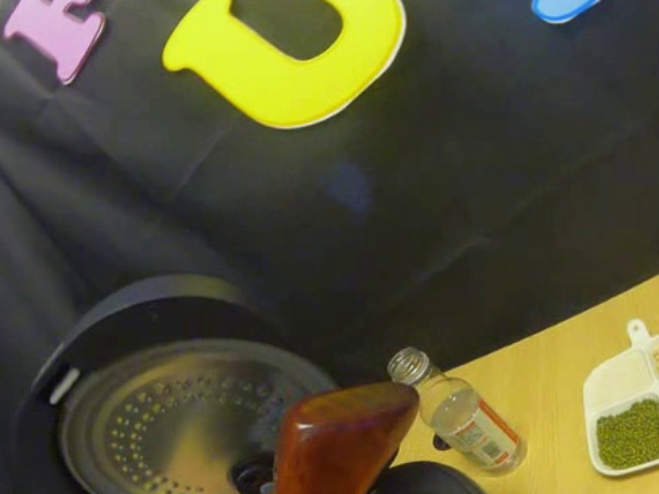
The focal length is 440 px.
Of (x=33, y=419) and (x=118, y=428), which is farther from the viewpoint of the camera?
(x=118, y=428)

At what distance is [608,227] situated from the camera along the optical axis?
51.5 cm

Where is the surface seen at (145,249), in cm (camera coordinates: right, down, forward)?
(-34.1, -0.4, 75.4)

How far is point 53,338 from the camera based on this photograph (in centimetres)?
72.6

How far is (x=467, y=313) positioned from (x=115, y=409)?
0.544 metres

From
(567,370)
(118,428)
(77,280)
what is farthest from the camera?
(77,280)

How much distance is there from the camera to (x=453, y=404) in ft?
1.212

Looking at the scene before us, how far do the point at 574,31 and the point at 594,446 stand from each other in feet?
1.820

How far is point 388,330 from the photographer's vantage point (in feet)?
2.238

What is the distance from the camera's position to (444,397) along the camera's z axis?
373 millimetres

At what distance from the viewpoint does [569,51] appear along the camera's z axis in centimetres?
44.3

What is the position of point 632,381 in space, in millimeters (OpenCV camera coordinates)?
(323, 144, 352)

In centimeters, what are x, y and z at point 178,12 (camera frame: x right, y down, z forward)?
(-23.4, -44.7, 57.7)

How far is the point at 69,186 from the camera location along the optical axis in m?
0.772

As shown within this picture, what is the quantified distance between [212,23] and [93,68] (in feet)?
0.928

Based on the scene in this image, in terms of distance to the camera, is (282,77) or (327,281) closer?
(282,77)

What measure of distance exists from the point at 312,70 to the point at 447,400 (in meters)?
0.489

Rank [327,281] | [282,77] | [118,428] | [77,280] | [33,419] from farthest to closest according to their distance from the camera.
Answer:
1. [77,280]
2. [327,281]
3. [282,77]
4. [118,428]
5. [33,419]

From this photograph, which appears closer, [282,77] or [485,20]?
[485,20]

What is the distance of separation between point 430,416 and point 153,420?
267mm

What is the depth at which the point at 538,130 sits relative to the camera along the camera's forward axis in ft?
1.649

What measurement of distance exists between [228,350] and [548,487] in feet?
1.200

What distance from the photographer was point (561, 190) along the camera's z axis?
0.522 metres
